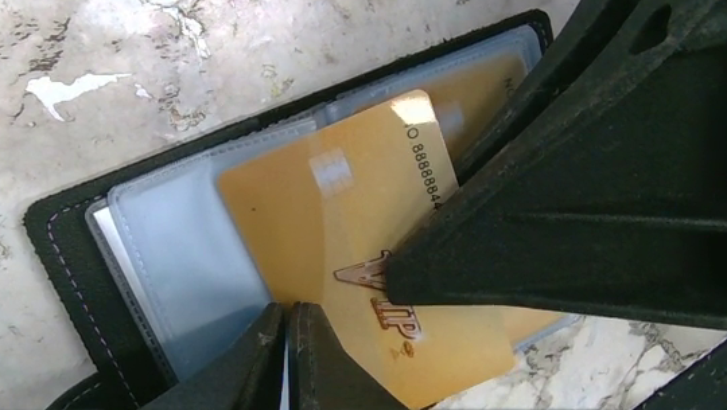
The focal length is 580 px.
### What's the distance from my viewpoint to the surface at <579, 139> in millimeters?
125

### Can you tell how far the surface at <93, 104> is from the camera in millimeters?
125

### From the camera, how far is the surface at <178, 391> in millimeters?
85

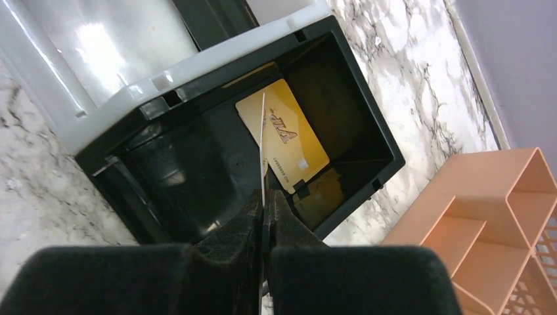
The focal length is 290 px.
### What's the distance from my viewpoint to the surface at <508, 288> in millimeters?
244

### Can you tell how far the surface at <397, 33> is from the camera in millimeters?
334

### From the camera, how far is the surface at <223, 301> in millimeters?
54

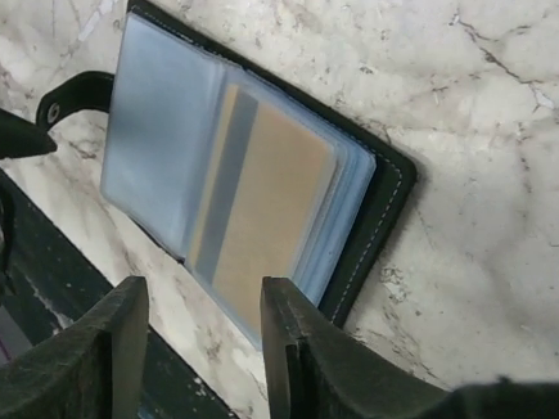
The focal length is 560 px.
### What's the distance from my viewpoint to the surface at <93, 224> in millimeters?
324

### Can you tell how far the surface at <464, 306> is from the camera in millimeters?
175

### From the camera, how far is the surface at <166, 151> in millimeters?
243

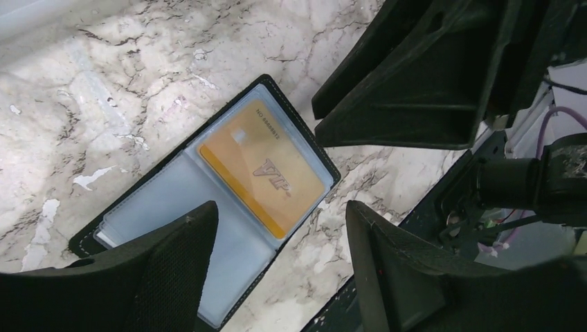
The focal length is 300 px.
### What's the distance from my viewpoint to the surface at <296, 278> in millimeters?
235

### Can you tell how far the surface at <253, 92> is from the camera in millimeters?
203

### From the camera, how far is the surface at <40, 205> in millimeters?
147

